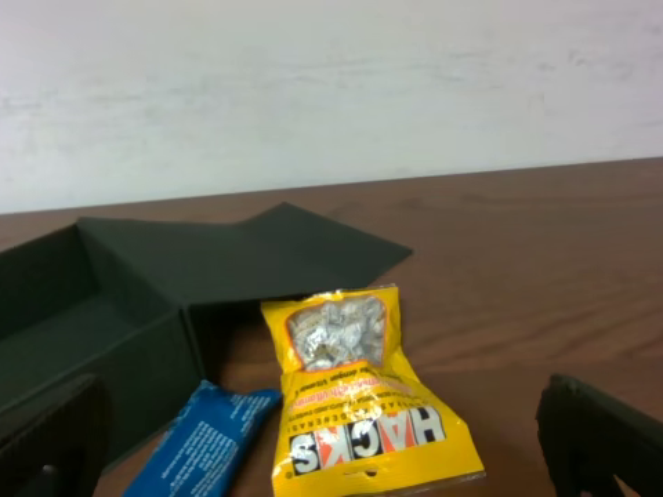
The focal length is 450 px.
Is the yellow packet at column 373, row 439 within 400 mm of the gripper fingertips along a straight line? Format: JSON

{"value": true}

To get the yellow packet at column 373, row 439 over to the blue packet at column 199, row 454, would it have to go right or left in the image? Format: JSON

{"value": "left"}

For the gripper to move toward the blue packet at column 199, row 454, is the correct image-space direction up or down? Format: JSON

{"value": "down"}

